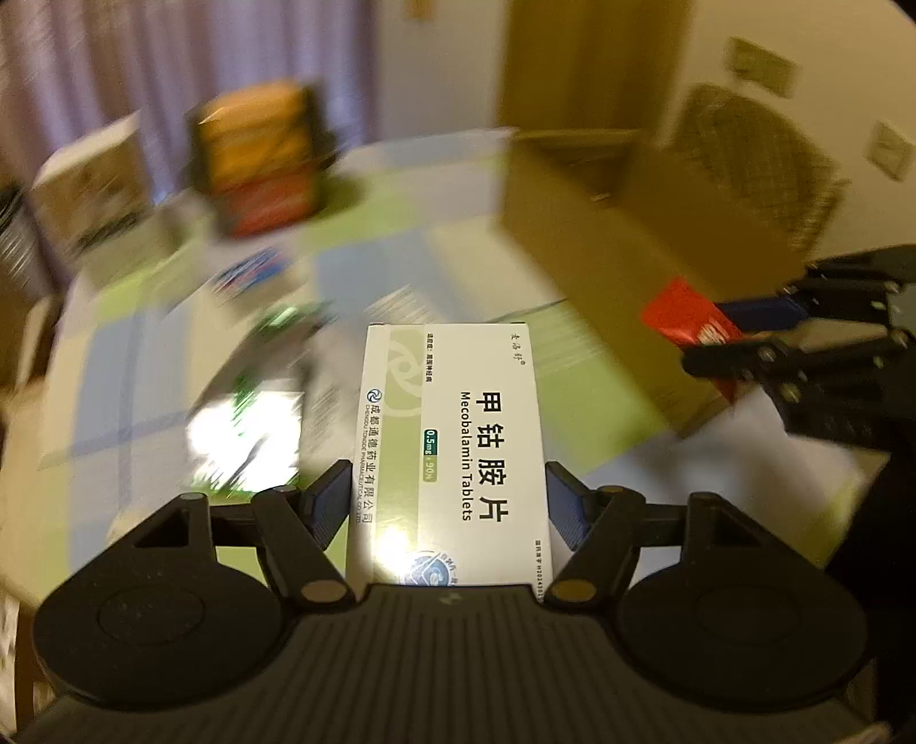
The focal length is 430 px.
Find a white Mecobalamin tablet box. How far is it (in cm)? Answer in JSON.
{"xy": [450, 491], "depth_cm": 13.1}
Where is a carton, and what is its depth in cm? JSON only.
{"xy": [593, 233], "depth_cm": 34.7}
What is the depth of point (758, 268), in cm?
38.3
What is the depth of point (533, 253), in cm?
45.3
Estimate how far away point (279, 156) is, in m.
0.412
